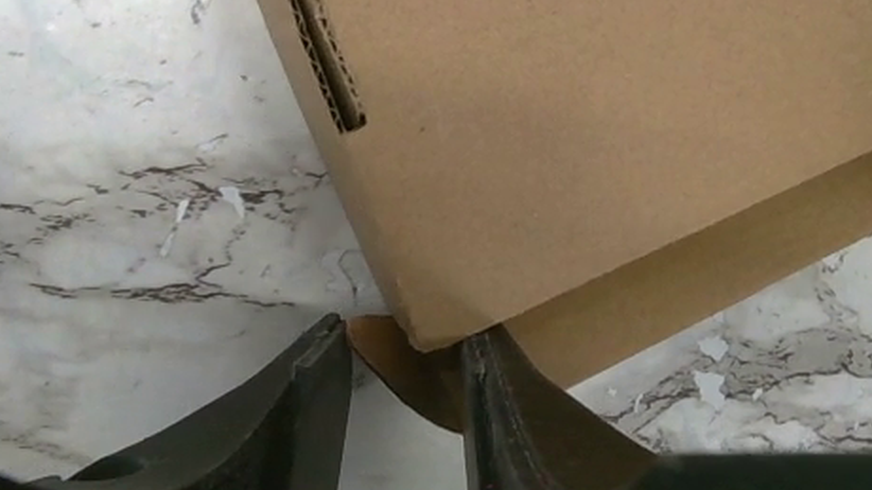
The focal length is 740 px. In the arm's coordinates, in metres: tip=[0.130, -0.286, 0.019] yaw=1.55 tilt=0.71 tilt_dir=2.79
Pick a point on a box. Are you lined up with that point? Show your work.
Box: pixel (632, 38)
Spot straight below the gripper: (403, 327)
Error right in the image ≈ 0.036 m
Error up in the image ≈ 0.055 m
Image right, in the arm's axes = (cos(yaw), sin(yaw)) = (cos(1.55), sin(1.55)) = (0.021, 1.000)
Image up, in the arm's axes = (-sin(yaw), cos(yaw)) = (-1.000, 0.021)
Move = error right × image right + error up × image up = 0.036 × (0.021, 1.000) + 0.055 × (-1.000, 0.021) = (-0.054, 0.037) m
New position = tip + move = (0.130, -0.286) + (-0.054, 0.037) = (0.076, -0.249) m
Distance to move = √((-0.054)² + 0.037²) = 0.065 m
Lined up (within 0.02 m)? 0.065 ≥ 0.02, so no
